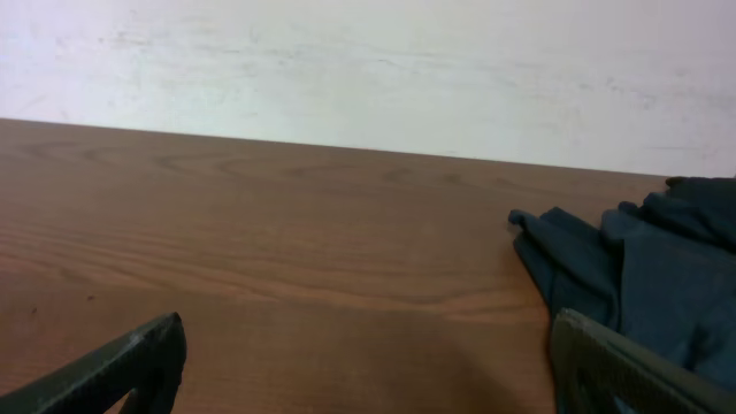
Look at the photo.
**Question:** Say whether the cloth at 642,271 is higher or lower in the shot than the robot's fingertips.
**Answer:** Higher.

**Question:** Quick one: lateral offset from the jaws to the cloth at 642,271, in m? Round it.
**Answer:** Right by 0.25 m.

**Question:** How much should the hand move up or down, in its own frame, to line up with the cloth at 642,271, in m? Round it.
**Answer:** Down by 0.12 m.

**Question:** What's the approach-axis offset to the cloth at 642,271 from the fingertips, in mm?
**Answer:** Approximately 205 mm.

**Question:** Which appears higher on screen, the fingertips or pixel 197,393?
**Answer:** The fingertips.

